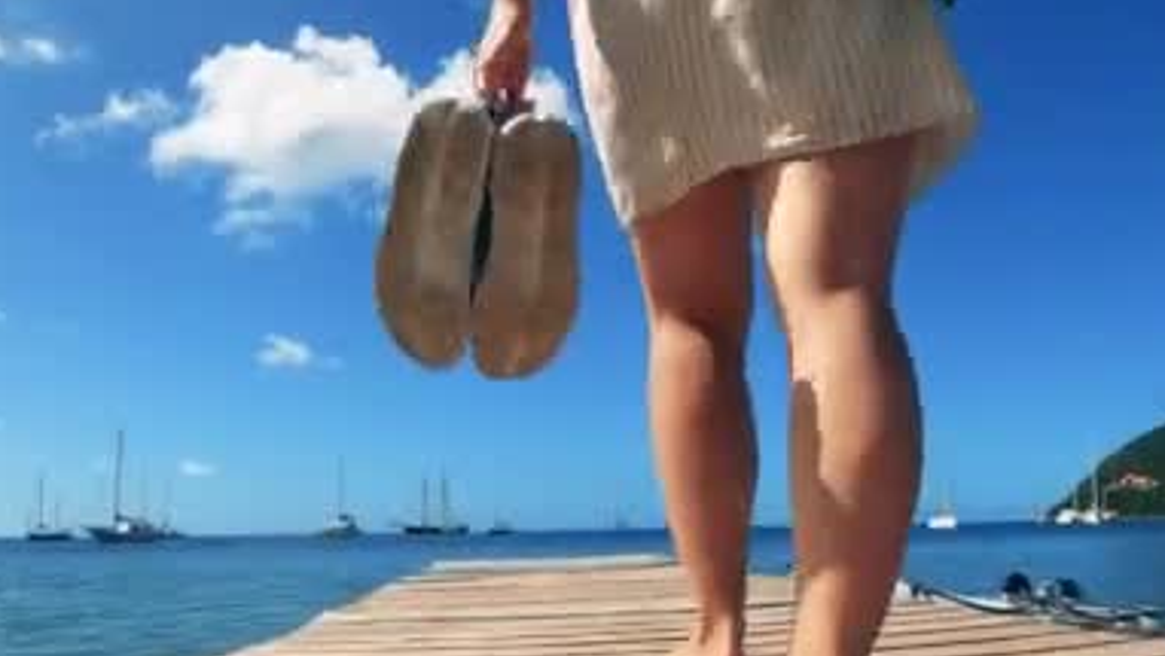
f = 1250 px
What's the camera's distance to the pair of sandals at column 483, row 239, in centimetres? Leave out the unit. 116.3
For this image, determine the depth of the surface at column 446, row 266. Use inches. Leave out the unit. 45.4
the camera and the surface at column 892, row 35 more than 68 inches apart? No.
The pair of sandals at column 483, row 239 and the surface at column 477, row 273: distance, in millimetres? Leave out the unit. 32
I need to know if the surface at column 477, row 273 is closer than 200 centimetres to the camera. Yes.
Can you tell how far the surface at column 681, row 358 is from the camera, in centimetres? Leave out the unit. 104.8
